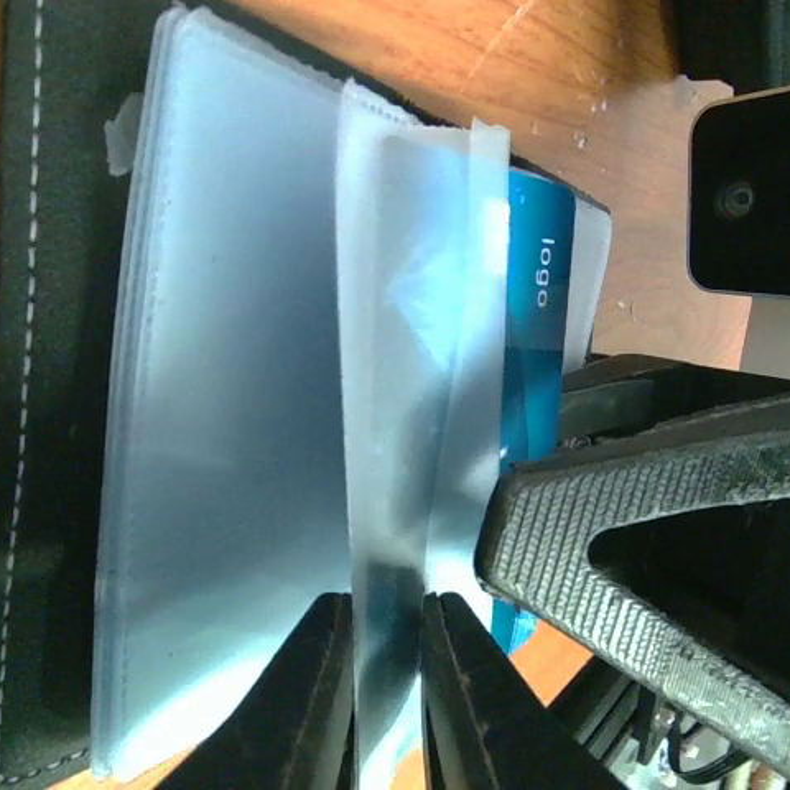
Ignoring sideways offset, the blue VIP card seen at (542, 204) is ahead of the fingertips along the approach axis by 0.036 m.
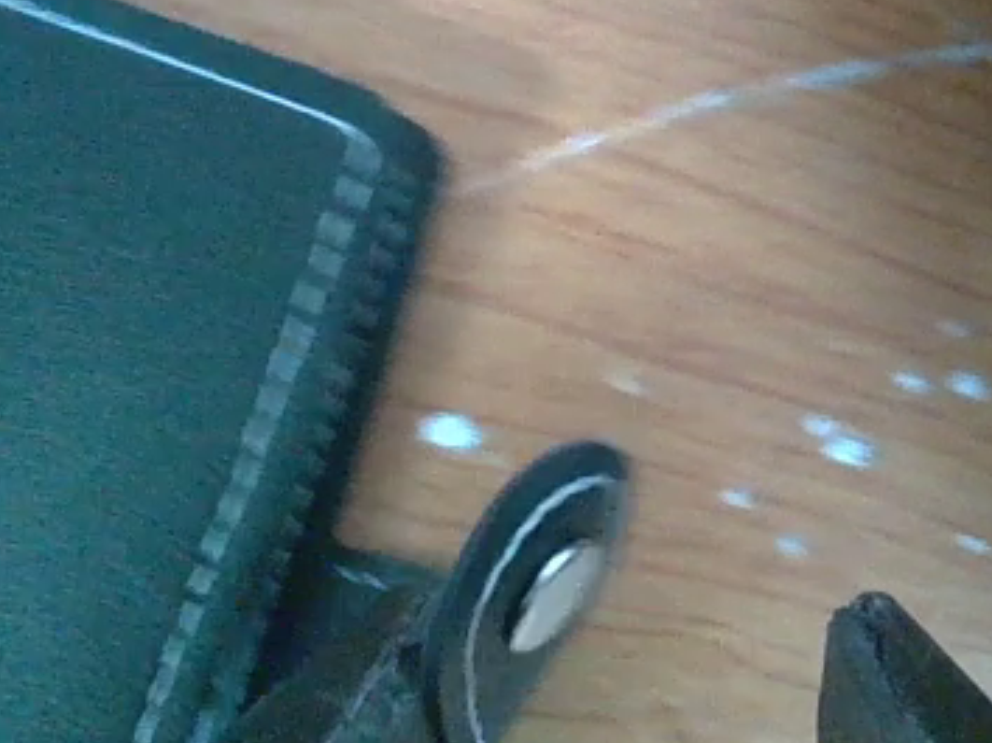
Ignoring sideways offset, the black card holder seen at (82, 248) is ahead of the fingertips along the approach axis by 0.008 m.
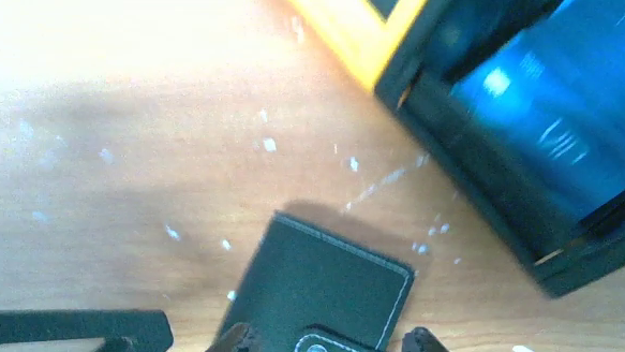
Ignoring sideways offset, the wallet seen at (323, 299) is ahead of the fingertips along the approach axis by 0.079 m.
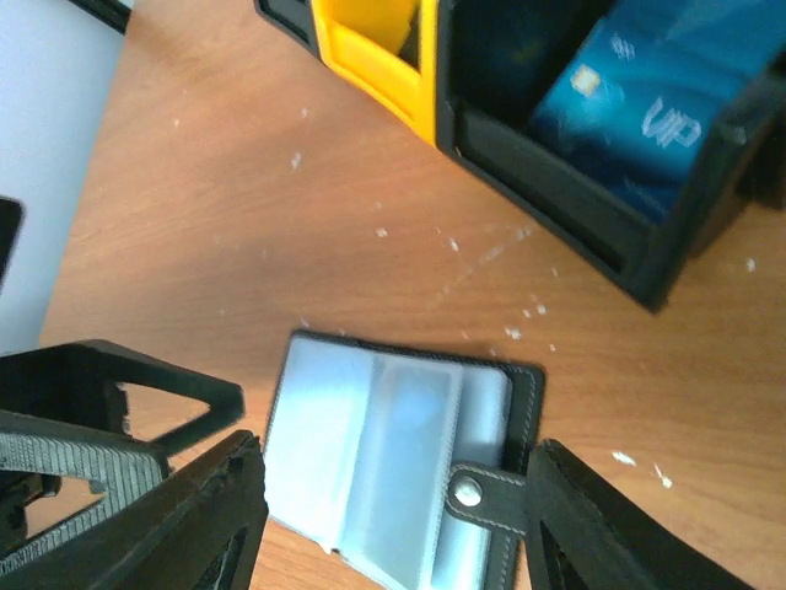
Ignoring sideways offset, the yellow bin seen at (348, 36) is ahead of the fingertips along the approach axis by 0.223 m.
